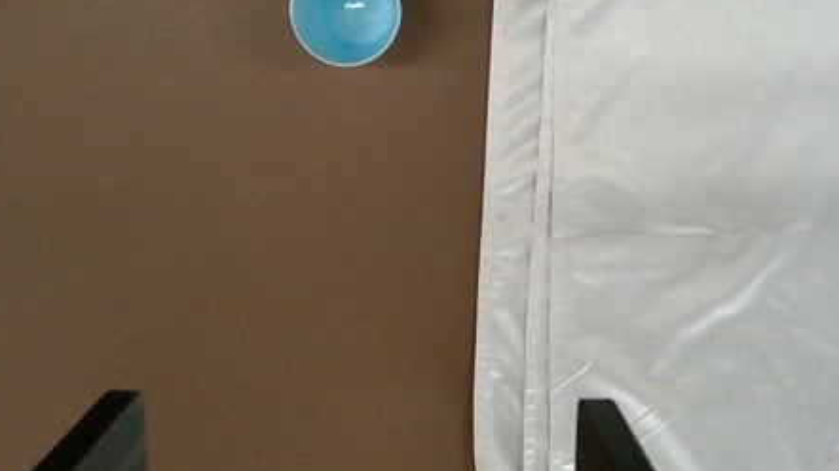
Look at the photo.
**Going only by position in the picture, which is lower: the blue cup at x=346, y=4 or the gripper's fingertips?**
The gripper's fingertips are lower in the picture.

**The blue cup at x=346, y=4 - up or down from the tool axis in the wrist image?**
It has to go up to point at the blue cup at x=346, y=4.

